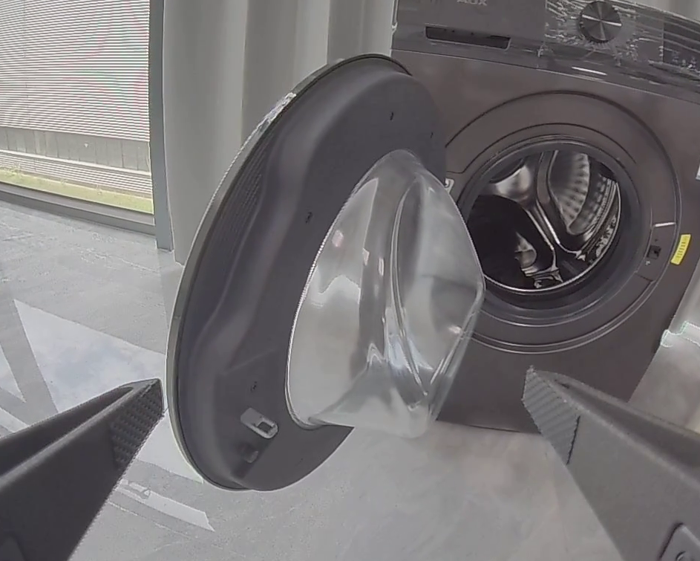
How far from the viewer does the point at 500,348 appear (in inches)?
27.83

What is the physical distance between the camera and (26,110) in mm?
1317

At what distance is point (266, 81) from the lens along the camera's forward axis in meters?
0.88

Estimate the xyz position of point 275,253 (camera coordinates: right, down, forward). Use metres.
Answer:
(-0.045, -0.016, 0.233)

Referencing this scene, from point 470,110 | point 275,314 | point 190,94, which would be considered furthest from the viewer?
point 190,94

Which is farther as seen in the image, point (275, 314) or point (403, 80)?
point (403, 80)

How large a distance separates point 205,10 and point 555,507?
139.0cm

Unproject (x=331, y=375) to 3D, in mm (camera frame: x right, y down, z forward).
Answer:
(-14, 75, 308)

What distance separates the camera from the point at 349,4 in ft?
2.49

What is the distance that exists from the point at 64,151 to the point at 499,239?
1.78 metres

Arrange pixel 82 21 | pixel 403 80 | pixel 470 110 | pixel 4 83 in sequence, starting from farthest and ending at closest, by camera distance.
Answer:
1. pixel 4 83
2. pixel 82 21
3. pixel 470 110
4. pixel 403 80

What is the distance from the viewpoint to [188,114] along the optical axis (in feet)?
3.13

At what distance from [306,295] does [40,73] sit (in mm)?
1829

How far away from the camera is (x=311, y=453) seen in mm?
399

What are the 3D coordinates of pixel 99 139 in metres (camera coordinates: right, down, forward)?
(-1.036, -0.536, 1.327)

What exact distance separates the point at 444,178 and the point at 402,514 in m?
0.57

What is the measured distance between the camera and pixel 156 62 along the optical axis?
37.14 inches

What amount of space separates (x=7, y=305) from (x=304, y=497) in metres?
1.01

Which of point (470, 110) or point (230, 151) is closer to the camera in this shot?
point (470, 110)

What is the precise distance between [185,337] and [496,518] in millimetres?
692

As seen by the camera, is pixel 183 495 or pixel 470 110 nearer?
pixel 470 110

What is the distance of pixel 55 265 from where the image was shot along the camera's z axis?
1145 mm

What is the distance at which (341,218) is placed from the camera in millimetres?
283
